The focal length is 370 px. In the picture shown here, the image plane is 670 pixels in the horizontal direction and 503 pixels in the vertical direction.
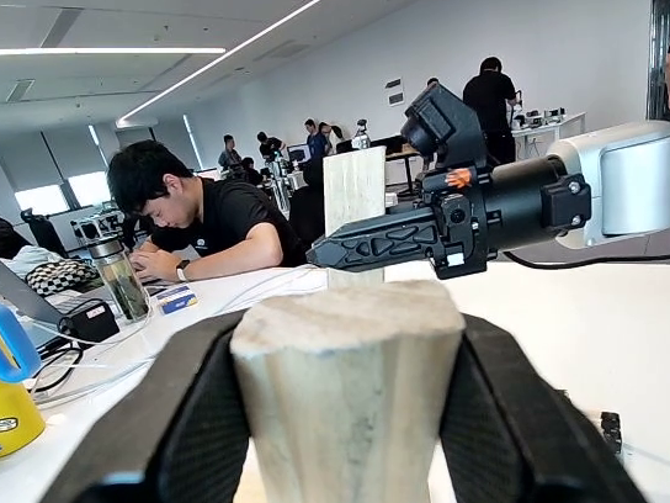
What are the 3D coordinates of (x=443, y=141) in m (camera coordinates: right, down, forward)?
(0.057, -0.057, 0.201)

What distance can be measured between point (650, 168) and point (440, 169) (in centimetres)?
9.9

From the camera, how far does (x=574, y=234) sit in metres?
0.190

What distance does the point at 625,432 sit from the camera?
0.266 m

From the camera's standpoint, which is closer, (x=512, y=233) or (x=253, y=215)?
(x=512, y=233)

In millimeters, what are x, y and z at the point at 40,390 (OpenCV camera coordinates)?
(-431, 203, 532)

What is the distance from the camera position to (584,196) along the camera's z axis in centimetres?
18.3

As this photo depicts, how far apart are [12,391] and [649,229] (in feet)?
1.933

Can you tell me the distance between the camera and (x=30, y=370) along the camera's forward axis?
40.5cm

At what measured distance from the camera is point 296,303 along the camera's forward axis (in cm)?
8.3

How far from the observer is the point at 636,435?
10.25 inches

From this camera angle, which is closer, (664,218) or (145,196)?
(664,218)

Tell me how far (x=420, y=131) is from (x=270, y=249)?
2.405 ft

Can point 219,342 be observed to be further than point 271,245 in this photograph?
No

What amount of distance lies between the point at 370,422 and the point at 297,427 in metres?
0.015

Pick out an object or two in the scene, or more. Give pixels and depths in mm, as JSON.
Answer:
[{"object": "upright leg", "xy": [351, 400], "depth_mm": 69}]

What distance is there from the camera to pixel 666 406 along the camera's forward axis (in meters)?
0.280

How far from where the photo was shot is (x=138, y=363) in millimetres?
552
